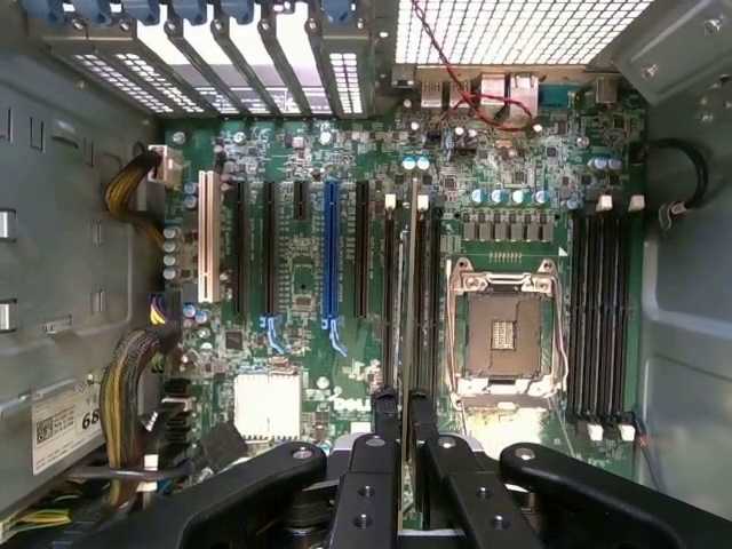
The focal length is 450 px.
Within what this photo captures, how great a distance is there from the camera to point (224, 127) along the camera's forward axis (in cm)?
30.3

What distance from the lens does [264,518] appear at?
0.302 feet

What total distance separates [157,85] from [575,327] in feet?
0.962

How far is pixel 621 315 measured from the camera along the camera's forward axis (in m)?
0.296

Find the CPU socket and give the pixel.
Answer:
(502, 332)

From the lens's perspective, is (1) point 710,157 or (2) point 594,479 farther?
(1) point 710,157

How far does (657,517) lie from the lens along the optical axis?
3.08 inches

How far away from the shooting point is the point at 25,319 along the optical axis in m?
0.198

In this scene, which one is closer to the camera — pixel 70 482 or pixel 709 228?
pixel 709 228

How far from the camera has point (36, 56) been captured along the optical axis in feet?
0.653

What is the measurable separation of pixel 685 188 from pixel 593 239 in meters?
0.058

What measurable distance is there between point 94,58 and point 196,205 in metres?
0.104

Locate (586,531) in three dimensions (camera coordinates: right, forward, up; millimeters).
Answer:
(44, 90, -51)

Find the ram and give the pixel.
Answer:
[413,286]

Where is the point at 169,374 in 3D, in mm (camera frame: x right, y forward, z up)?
(-134, 308, -65)

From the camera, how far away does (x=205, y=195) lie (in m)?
0.289

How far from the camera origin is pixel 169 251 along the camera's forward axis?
0.298 metres

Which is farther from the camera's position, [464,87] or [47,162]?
[464,87]
